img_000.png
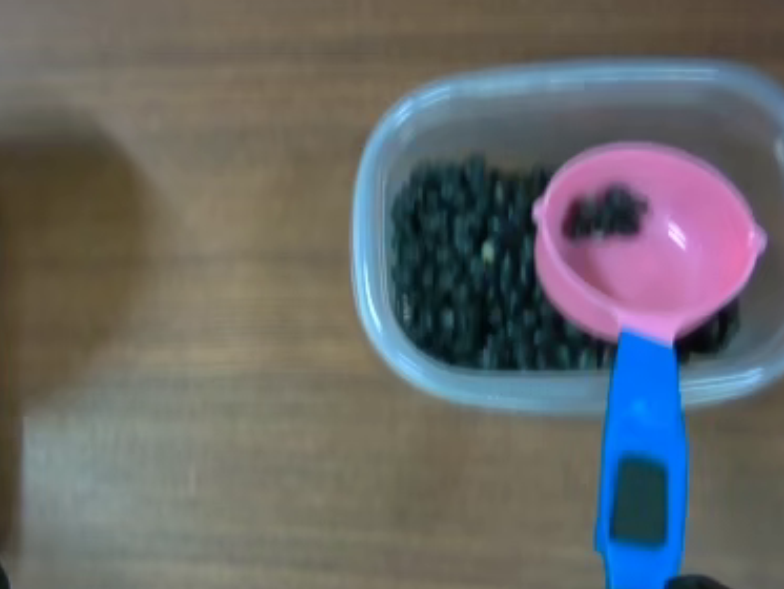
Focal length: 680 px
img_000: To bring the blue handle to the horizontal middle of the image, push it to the left.
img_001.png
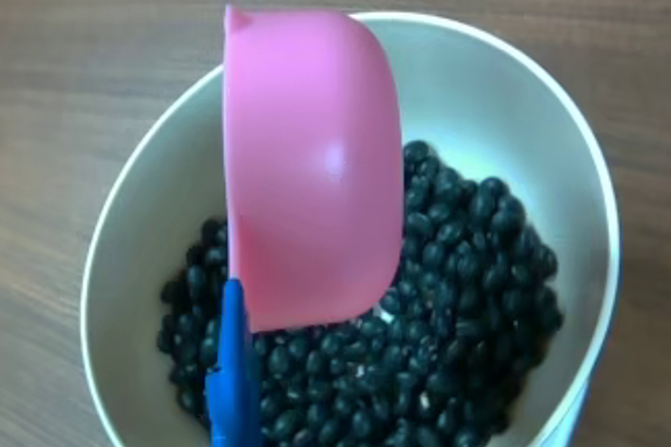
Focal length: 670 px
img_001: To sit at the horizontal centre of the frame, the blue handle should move right.
